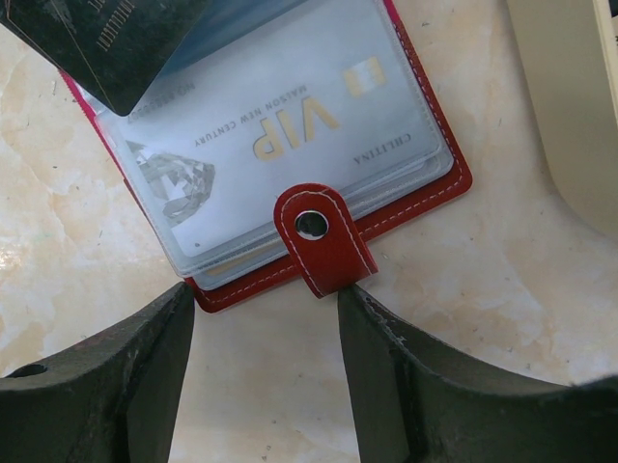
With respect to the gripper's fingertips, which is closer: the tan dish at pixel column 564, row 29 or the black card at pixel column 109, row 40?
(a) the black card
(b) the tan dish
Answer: (a) the black card
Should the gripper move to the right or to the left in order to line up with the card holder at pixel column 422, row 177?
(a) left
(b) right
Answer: (b) right
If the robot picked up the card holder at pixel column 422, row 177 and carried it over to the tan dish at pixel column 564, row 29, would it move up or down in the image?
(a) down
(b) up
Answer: (b) up
